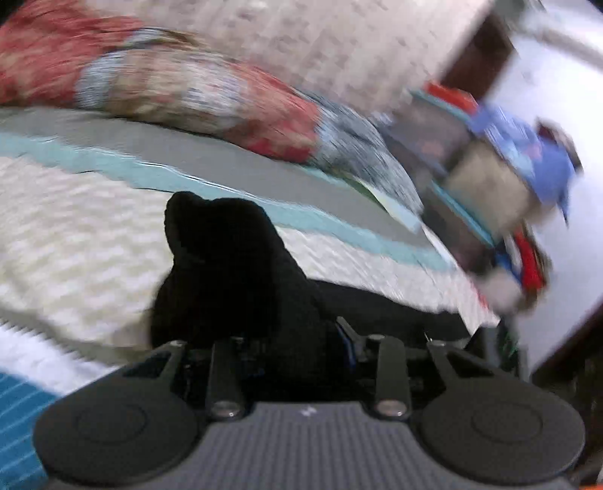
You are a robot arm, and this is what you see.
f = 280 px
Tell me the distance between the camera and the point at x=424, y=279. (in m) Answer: 0.621 m
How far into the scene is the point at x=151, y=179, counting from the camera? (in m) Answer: 0.366 m
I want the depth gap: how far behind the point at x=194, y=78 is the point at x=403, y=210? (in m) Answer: 0.378 m
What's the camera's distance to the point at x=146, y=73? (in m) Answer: 0.446 m
